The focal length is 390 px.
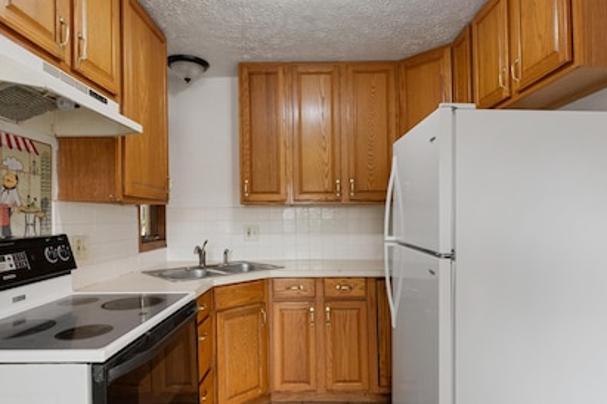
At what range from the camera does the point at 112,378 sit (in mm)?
967

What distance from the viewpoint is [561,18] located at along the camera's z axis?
1.47 metres

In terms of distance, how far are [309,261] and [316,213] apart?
15.0 inches

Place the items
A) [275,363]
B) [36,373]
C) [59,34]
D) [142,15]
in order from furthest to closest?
[275,363]
[142,15]
[59,34]
[36,373]

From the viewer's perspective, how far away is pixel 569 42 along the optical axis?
1.44 metres

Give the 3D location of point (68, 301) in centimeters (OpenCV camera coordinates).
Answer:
(-96, 41, 154)

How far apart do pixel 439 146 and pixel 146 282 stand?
1.61 metres

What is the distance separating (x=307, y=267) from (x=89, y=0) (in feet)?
6.09

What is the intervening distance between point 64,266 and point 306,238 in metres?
1.73

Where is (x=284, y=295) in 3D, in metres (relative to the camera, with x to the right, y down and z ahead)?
(-0.12, 0.60, 2.44)

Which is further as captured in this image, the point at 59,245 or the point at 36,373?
the point at 59,245

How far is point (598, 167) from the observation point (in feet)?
4.46

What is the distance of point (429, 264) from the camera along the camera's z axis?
4.74 feet

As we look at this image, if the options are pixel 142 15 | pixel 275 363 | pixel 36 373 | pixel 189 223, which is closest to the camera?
pixel 36 373

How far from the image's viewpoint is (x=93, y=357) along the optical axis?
0.93 m

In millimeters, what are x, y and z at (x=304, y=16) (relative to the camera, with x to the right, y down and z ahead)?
(5, -986, 2102)

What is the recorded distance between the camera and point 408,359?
171cm

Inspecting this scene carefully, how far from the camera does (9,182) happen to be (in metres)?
1.46

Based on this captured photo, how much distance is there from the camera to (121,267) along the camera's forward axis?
90.0 inches

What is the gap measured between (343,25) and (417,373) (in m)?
1.83

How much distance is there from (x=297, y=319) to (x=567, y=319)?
149cm

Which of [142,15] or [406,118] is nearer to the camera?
[142,15]

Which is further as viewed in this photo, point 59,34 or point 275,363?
point 275,363
